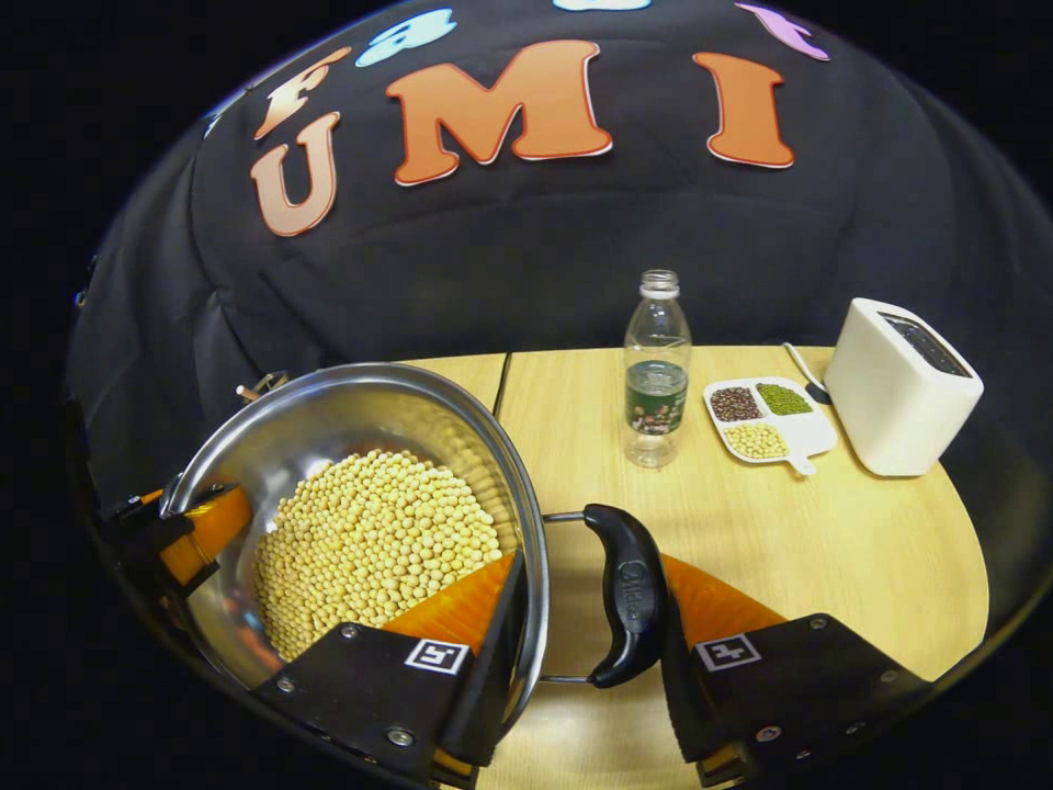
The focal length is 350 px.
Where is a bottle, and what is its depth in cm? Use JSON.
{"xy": [659, 336], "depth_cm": 27.6}
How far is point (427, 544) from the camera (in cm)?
16.5
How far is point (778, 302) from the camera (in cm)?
58.3
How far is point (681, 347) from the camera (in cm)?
28.2
